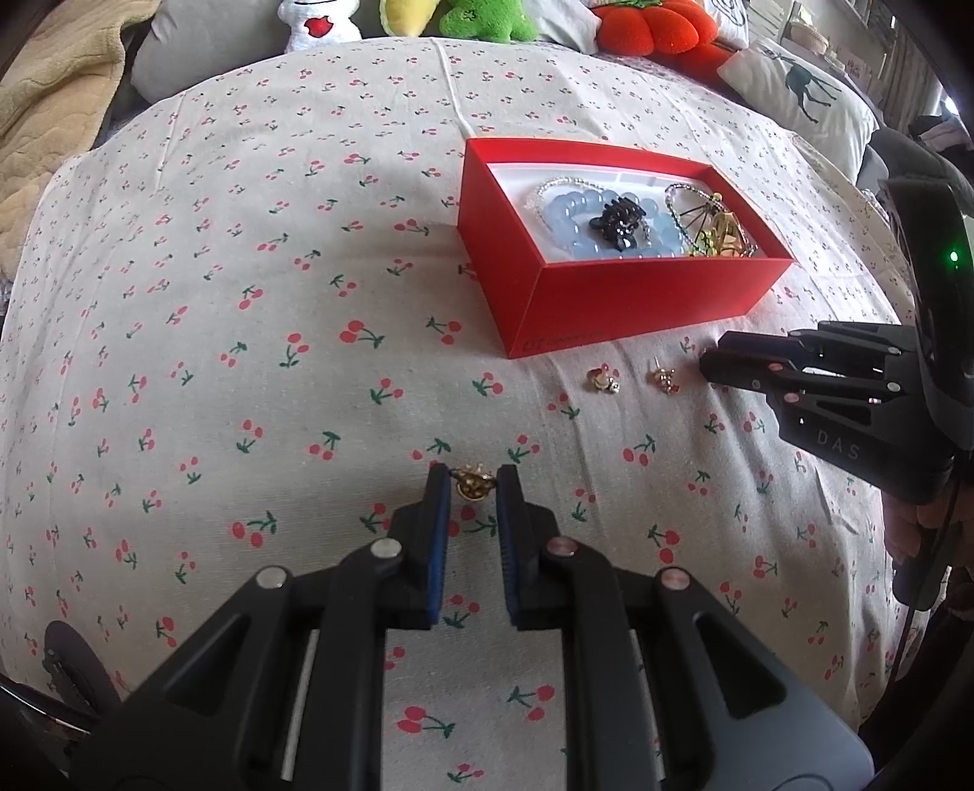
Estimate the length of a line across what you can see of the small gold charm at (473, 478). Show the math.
Actual span ≈ 1.3 cm
Endpoints: (470, 465), (479, 500)
Span in pixels = sqrt((479 - 470)^2 + (500 - 465)^2) = 36 px
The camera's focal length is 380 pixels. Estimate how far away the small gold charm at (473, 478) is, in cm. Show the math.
Depth = focal length * actual span / span in pixels = 380 * 1.3 / 36 = 13.7 cm
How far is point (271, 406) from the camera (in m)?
0.134
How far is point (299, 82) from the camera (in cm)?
24.9
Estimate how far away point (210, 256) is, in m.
0.172
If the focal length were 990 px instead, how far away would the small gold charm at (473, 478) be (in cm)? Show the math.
Depth = focal length * actual span / span in pixels = 990 * 1.3 / 36 = 35.8 cm
